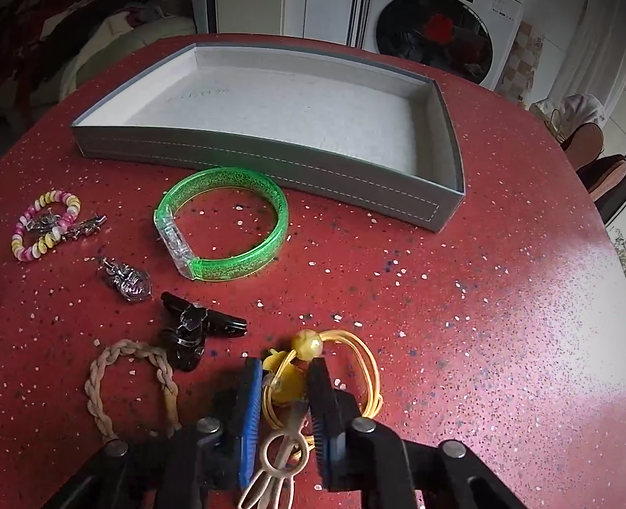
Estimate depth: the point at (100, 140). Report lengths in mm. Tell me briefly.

Somewhere near 177 mm.

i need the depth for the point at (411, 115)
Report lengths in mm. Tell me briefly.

Estimated at 277 mm.

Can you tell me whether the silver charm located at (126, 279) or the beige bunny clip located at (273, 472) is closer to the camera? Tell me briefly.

The beige bunny clip is in front.

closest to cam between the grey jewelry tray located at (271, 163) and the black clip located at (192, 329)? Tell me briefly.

I'd say the black clip.

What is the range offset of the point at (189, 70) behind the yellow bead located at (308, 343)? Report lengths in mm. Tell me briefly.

I'd say 180 mm.

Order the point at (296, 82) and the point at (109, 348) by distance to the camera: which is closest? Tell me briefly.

It looks like the point at (109, 348) is nearer.

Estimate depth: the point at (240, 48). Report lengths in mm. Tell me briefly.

Roughly 292 mm from the viewpoint.

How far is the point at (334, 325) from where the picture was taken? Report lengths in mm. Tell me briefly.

Approximately 140 mm.

